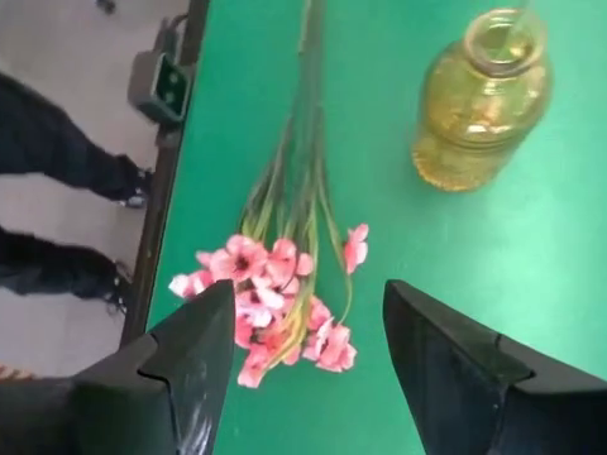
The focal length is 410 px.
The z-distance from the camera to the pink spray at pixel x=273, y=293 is 10 inches.
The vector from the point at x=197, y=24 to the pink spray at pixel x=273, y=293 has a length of 11 inches.
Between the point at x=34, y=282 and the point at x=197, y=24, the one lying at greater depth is the point at x=34, y=282.
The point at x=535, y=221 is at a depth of 11 inches.
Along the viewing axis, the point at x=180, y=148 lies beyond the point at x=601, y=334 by 4 inches.
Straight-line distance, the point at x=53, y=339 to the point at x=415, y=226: 56 inches.
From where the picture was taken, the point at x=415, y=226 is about 12 inches away.
